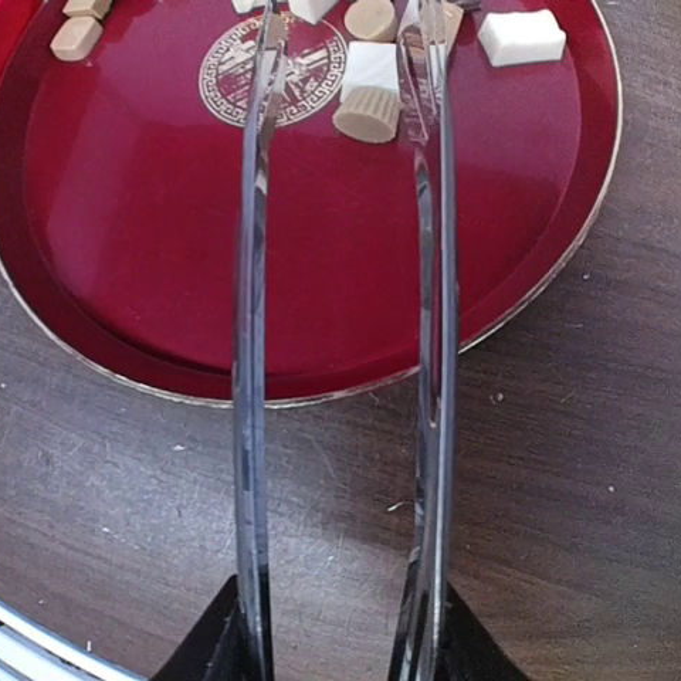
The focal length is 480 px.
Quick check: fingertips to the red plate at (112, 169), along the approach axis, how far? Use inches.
6.0

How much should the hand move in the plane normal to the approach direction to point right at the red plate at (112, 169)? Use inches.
left by 4.1; up by 3.1

